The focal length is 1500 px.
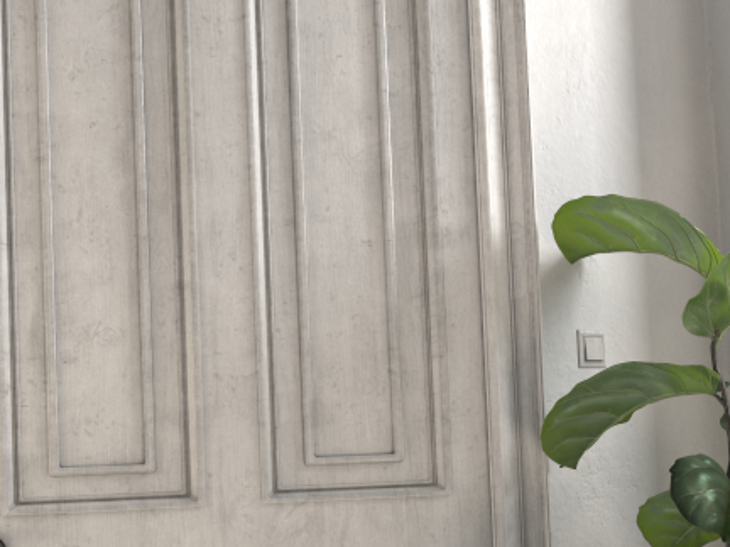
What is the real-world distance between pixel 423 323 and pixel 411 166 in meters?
0.32

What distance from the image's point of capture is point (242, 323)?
2895 millimetres

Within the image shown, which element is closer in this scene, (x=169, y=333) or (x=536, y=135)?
(x=169, y=333)

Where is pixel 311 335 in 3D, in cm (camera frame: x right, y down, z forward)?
(-11, 12, 295)

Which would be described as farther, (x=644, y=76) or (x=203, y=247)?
(x=644, y=76)

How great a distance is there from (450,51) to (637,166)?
54cm

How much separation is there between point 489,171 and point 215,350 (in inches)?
26.1

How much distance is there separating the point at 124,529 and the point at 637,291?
48.6 inches

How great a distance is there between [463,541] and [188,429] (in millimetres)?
588

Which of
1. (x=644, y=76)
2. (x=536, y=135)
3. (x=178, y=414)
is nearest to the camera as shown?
(x=178, y=414)

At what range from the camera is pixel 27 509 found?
276 cm

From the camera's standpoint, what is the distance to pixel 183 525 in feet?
9.25

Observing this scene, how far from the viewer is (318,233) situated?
2.97 m

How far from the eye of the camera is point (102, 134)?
2897mm

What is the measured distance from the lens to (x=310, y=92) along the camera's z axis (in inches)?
118

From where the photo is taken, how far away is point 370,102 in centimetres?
303

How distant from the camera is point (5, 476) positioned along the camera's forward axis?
9.02 ft

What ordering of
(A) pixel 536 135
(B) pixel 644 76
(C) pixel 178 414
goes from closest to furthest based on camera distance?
(C) pixel 178 414 → (A) pixel 536 135 → (B) pixel 644 76

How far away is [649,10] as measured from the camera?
3.40m

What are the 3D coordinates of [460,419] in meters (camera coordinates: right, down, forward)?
(0.19, 0.29, 2.97)

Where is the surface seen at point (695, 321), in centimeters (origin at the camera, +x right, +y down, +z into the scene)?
(63, 9, 285)

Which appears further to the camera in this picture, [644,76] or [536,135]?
[644,76]

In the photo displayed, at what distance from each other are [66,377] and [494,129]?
0.99m
